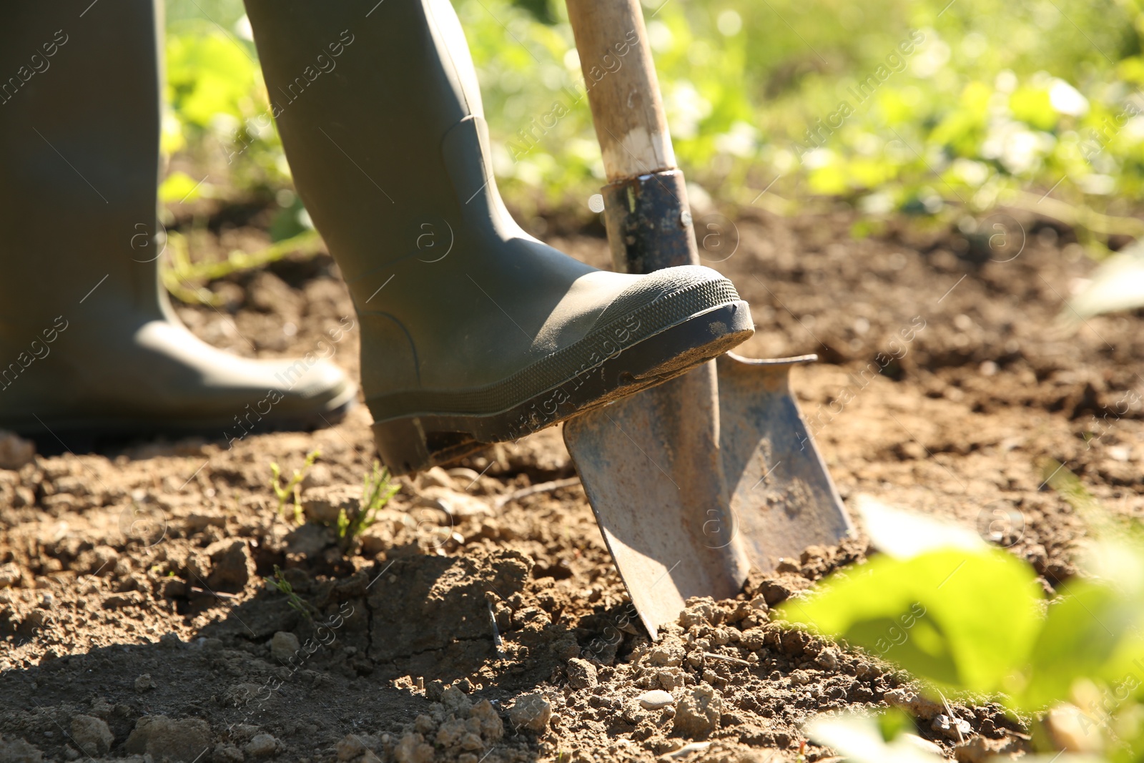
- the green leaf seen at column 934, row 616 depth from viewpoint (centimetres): 55.2
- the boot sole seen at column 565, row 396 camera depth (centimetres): 85.3
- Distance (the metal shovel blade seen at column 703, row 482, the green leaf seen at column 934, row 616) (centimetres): 40.5
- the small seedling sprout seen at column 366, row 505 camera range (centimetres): 99.8
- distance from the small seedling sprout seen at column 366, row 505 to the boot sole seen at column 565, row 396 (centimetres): 23.5
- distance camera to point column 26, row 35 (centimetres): 101.6
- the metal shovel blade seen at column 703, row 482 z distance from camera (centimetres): 95.2
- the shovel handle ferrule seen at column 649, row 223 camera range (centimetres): 93.9
